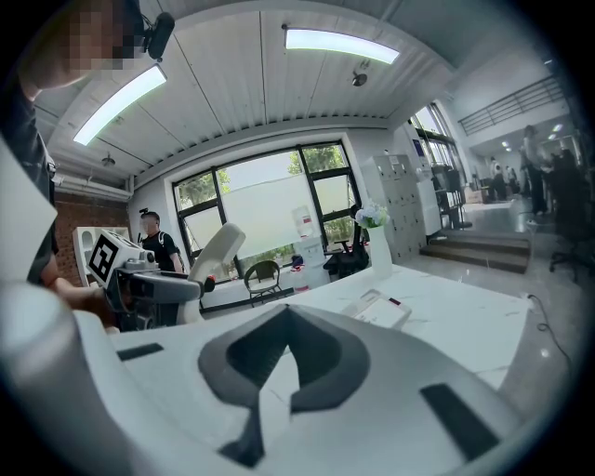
* **the spot at pixel (244,146) depth value (m):** 2.09
* **the spot at pixel (416,230) camera distance (m):** 2.00
* **depth reading for the spot at pixel (242,205) (m):** 2.44
* **measured distance the spot at pixel (271,154) to the spot at pixel (242,205) (m):** 1.13
* **distance between the spot at pixel (257,140) and the spot at pixel (283,201) (m):** 1.16
* **point-to-point distance the spot at pixel (244,146)–the spot at pixel (390,243) (m):** 2.96
